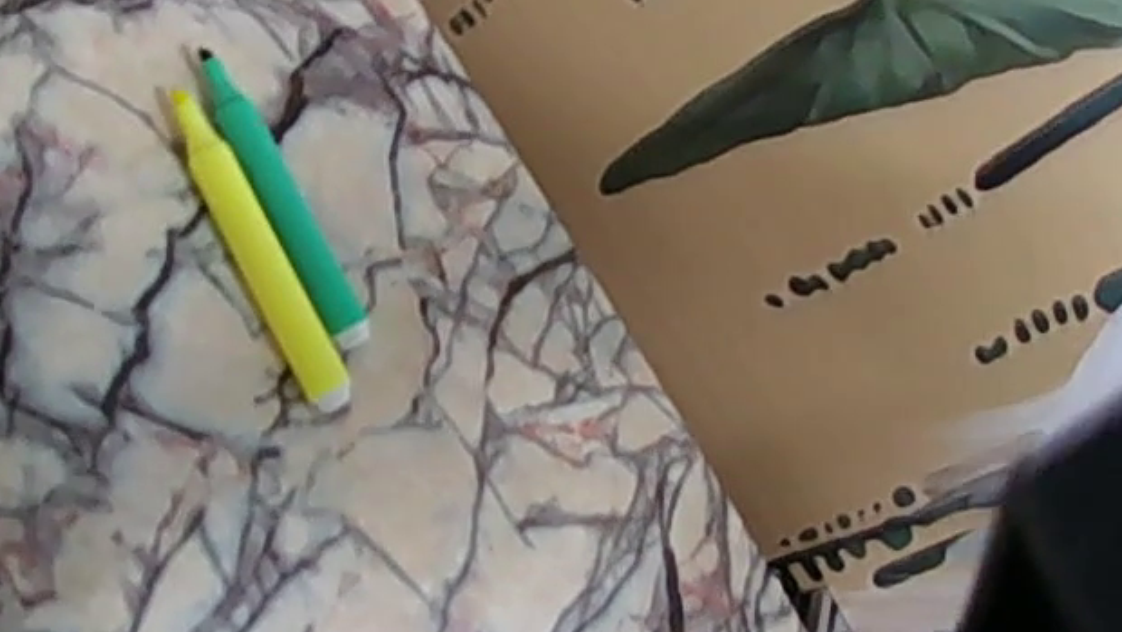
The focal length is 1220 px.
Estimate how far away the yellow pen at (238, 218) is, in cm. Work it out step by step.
Physical size ≈ 12.5 cm
Endpoints: (172, 91), (339, 410)
Size in pixels = sqrt((339 - 172)^2 + (410 - 91)^2) = 360 px
Distance = focal length * physical size / size in pixels = 1220 * 12.5 / 360 = 42.4 cm
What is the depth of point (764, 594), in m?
0.66
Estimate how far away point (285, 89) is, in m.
0.47
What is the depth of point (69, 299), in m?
0.33
